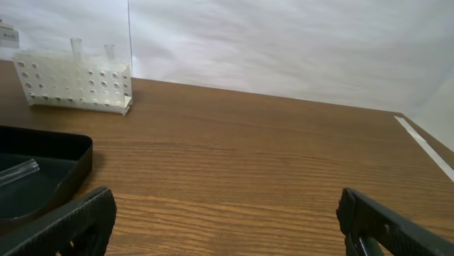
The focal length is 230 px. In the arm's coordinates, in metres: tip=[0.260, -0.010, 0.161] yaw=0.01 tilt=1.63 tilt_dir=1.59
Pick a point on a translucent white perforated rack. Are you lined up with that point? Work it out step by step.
Translucent white perforated rack: at (74, 84)
Where the gripper would land, going straight down: below the image
Gap right in the image ≈ -0.284 m
Gap up in the image ≈ 0.309 m
Image right, in the arm's axes = (cos(yaw), sin(yaw)) = (cos(0.01), sin(0.01)) = (1.000, 0.010)
Image up, in the arm's axes = (-sin(yaw), cos(yaw)) = (-0.010, 1.000)
Move = gap right · image right + gap up · image up = -0.284 · (1.000, 0.010) + 0.309 · (-0.010, 1.000) = (-0.287, 0.306) m
Target = tip + move = (0.260, -0.010) + (-0.287, 0.306) = (-0.027, 0.296) m
Length of the move = √((-0.287)² + 0.306²) = 0.420 m
Lined up (within 0.02 m)? 0.420 ≥ 0.02, so no
